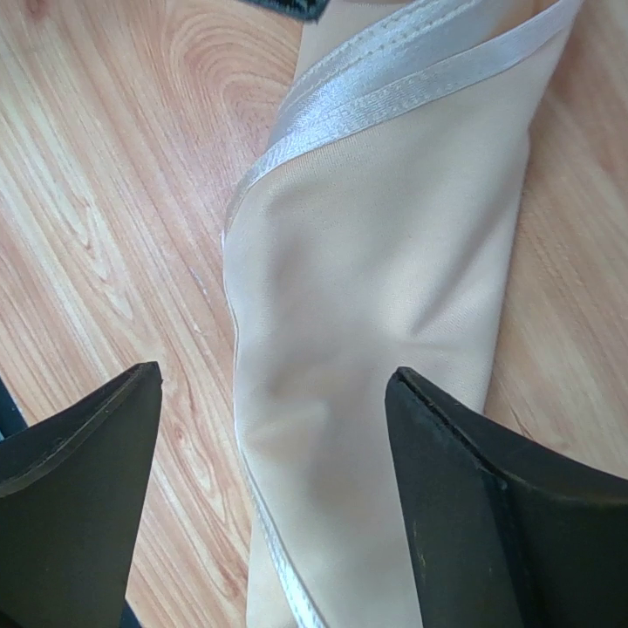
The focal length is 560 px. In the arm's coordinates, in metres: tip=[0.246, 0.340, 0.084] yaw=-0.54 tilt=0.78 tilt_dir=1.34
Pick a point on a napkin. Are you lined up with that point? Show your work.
Napkin: at (364, 302)
Spot straight below the gripper: (319, 336)
Offset right in the image ~ 0.016 m
Offset up in the image ~ 0.013 m
Image right, in the arm's axes = (cos(yaw), sin(yaw)) = (cos(-0.54), sin(-0.54)) = (0.858, -0.514)
Image up, in the arm's axes = (-sin(yaw), cos(yaw)) = (0.514, 0.858)
Move = offset right * image right + offset up * image up = 0.016 * (0.858, -0.514) + 0.013 * (0.514, 0.858) = (0.020, 0.003) m
Target = tip + move = (0.246, 0.340) + (0.020, 0.003) = (0.266, 0.343) m
Length of the move = sqrt(0.020**2 + 0.003**2) = 0.02022 m
Lined up (within 0.02 m)? 0.02022 >= 0.02, so no
